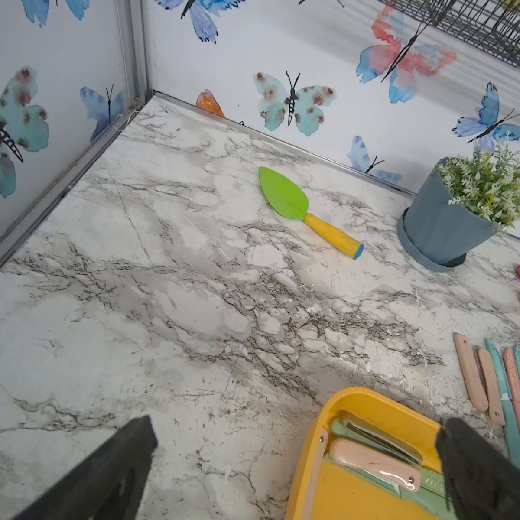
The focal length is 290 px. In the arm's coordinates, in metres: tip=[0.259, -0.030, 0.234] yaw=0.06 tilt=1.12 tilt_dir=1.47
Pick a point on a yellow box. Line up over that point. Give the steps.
Yellow box: pixel (348, 497)
Going straight down, the gripper lands at: (216, 469)
Gap right in the picture ≈ 0.129 m
Gap up in the picture ≈ -0.021 m
Picture right, in the arm's axes = (cos(yaw), sin(yaw)) = (cos(0.06), sin(0.06)) = (0.998, 0.060)
Picture up, in the arm's axes = (-sin(yaw), cos(yaw)) = (-0.060, 0.998)
Move = gap right × picture right + gap up × picture up = 0.129 × (0.998, 0.060) + (-0.021) × (-0.060, 0.998) = (0.130, -0.013) m
Target = tip + move = (0.259, -0.030) + (0.130, -0.013) = (0.389, -0.043) m
Length of the move = √(0.130² + (-0.013)²) = 0.131 m
Lined up before the move (within 0.02 m)? 0.131 ≥ 0.02, so no
